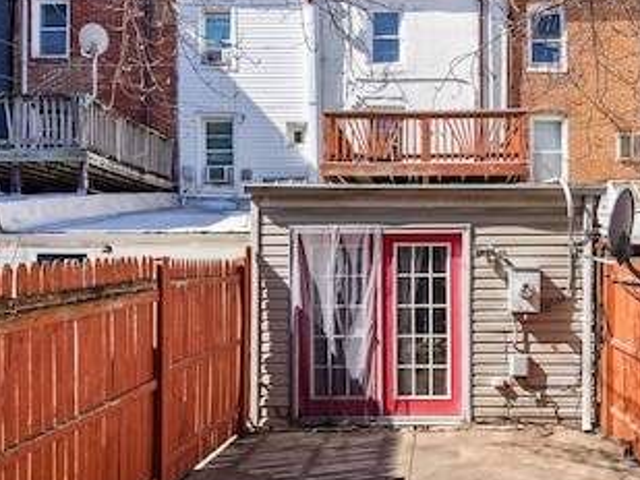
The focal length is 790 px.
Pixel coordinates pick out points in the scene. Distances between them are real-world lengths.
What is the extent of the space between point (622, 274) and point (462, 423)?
231cm

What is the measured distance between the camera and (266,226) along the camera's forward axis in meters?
8.43

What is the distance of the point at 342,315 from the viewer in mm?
8320

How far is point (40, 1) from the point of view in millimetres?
18177

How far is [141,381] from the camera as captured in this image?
569 centimetres

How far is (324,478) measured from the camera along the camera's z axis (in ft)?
20.9

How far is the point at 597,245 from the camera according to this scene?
7.84 meters

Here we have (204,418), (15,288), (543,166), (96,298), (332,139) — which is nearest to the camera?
(15,288)

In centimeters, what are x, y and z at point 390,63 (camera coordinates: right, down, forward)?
(153, -383, 1688)

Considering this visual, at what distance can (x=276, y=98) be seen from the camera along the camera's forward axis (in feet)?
56.3

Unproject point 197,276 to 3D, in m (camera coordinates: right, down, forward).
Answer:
(-1.03, 0.30, 6.96)

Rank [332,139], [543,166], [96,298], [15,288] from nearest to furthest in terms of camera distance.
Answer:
[15,288], [96,298], [332,139], [543,166]

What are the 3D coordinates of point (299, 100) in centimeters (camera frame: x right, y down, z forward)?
(-42, -302, 1710)

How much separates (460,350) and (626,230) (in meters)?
3.02

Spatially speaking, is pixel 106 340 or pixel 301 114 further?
pixel 301 114

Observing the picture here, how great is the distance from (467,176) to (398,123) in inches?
52.4

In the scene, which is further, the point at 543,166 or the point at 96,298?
the point at 543,166

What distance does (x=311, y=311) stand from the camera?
329 inches

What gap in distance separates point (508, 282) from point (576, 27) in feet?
31.3

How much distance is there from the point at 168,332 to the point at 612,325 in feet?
14.1

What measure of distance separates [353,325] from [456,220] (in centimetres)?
155

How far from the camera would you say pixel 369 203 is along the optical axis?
8.19 metres

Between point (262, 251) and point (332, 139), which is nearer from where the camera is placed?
point (262, 251)
